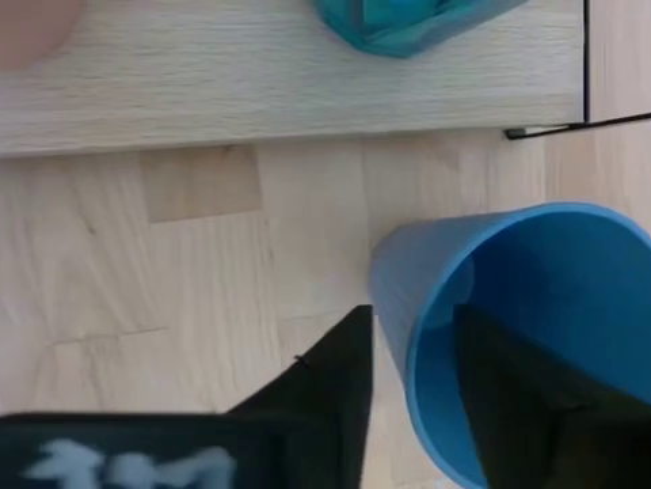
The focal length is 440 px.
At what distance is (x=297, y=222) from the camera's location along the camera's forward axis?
0.661ft

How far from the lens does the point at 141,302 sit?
0.198m

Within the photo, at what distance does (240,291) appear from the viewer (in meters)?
0.203

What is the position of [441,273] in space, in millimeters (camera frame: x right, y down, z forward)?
(27, 7, 101)

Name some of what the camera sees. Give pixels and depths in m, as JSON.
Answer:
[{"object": "blue cup", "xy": [545, 333], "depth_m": 0.156}]

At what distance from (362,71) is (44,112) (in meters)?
0.102

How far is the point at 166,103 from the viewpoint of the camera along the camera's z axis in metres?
0.148

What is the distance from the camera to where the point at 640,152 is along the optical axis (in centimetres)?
21.7

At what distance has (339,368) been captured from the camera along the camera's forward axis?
0.070 metres

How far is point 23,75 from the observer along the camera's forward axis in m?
0.142

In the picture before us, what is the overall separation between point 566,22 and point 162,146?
0.156 meters

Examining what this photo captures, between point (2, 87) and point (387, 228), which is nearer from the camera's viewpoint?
point (2, 87)

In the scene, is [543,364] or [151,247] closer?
[543,364]

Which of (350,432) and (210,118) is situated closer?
(350,432)

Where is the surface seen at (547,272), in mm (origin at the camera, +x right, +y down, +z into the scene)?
(81, 10, 153)

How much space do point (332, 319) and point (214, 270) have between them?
5.9 centimetres

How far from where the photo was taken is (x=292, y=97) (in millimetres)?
152

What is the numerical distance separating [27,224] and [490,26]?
197mm
